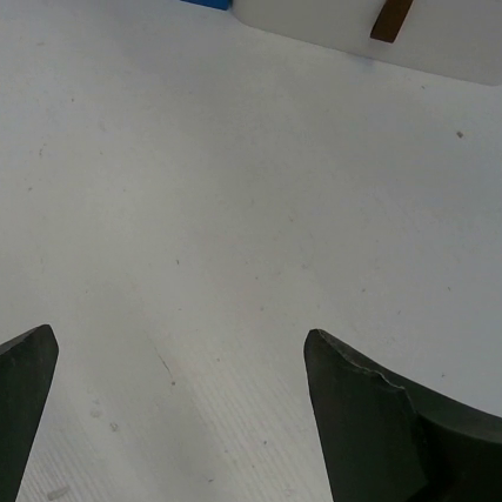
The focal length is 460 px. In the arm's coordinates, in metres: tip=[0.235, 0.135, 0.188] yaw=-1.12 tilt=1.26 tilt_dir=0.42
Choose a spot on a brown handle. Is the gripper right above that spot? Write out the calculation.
Brown handle: at (388, 35)
Going straight down, the gripper lands at: (165, 406)
Offset right in the picture ≈ 0.177 m
Offset up in the picture ≈ 0.303 m
Picture right, in the arm's axes = (cos(yaw), sin(yaw)) = (cos(-1.12), sin(-1.12)) = (0.436, -0.900)
Picture up, in the arm's axes = (-sin(yaw), cos(yaw)) = (0.900, 0.436)
Move = offset right × picture right + offset up × picture up = 0.177 × (0.436, -0.900) + 0.303 × (0.900, 0.436) = (0.350, -0.027) m
New position = tip + move = (0.235, 0.135) + (0.350, -0.027) = (0.585, 0.108) m
Distance to move = √(0.350² + (-0.027)²) = 0.351 m
Lined up (within 0.02 m)? 0.351 ≥ 0.02, so no
